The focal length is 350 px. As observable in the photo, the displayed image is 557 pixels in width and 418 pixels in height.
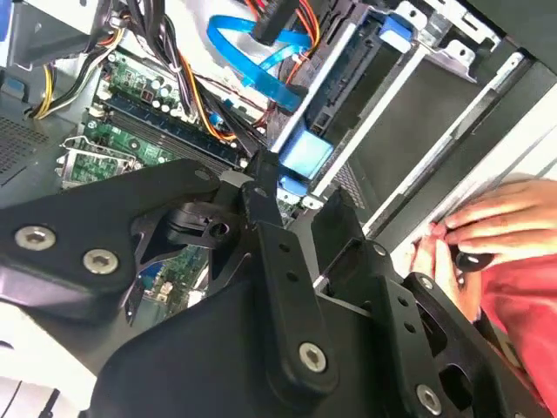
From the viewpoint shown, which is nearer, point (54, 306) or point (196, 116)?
point (54, 306)

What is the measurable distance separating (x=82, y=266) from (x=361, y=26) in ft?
0.597

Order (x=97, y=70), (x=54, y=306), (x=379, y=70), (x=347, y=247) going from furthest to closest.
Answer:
1. (x=97, y=70)
2. (x=379, y=70)
3. (x=347, y=247)
4. (x=54, y=306)

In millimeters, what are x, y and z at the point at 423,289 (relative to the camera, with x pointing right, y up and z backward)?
(47, -27, -111)

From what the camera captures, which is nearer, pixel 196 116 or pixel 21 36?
pixel 21 36

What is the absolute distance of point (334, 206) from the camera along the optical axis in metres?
0.146

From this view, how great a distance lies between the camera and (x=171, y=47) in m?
0.259

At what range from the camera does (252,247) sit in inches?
3.53

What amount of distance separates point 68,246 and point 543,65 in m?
0.216

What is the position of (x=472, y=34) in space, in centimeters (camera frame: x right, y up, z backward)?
(9.6, 8.5, -16.8)

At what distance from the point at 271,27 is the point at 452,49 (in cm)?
9.6

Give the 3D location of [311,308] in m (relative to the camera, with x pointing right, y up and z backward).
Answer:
(0.007, -0.021, -0.073)

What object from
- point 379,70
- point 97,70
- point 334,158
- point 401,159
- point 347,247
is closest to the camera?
point 347,247

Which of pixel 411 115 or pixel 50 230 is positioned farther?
pixel 411 115

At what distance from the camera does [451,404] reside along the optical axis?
0.067 metres

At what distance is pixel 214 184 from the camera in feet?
0.367

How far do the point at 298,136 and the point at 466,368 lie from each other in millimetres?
150

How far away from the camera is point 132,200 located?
0.083 m

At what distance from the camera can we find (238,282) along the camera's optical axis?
0.265ft

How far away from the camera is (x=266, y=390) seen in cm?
6.0

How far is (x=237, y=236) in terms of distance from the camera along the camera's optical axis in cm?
10.6

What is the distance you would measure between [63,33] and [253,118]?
0.169m

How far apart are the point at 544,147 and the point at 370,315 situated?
41.2 cm
